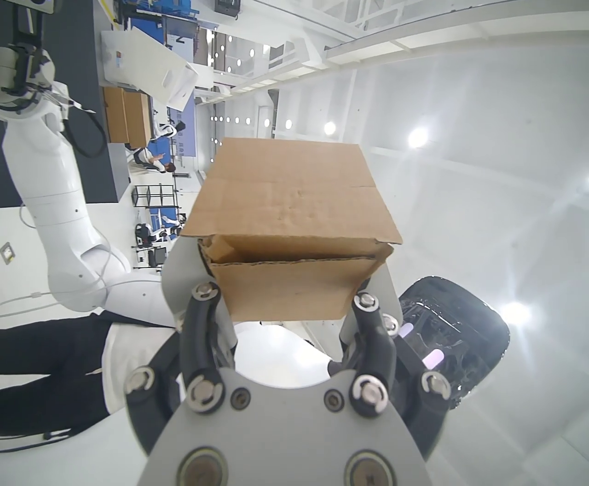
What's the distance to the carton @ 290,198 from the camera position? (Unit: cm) 9.2 cm.
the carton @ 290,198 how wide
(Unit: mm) 81 mm, roughly.
